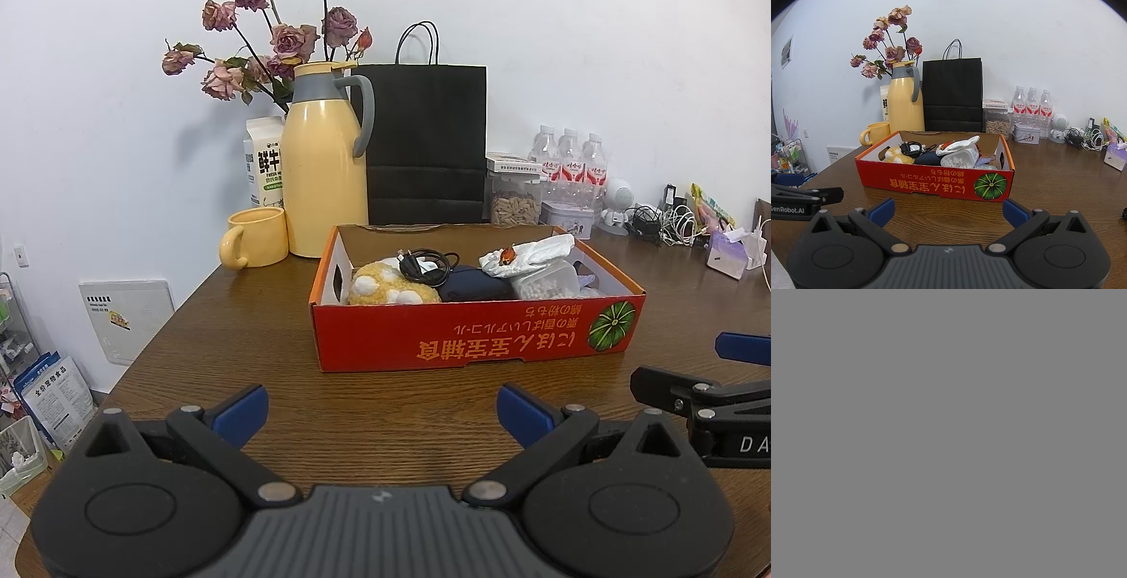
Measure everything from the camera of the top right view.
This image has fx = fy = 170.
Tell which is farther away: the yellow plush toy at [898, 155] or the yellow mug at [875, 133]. That's the yellow mug.
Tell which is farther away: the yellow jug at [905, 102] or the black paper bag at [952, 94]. That's the black paper bag.
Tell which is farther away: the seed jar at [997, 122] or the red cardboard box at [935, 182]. That's the seed jar.
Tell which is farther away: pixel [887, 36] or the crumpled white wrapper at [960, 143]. That's pixel [887, 36].
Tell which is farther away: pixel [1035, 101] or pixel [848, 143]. That's pixel [848, 143].
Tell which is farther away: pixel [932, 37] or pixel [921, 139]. That's pixel [932, 37].
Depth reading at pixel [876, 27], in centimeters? I'd say 45.4 cm.
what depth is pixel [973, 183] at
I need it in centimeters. Roughly 29.0 cm from the viewpoint.
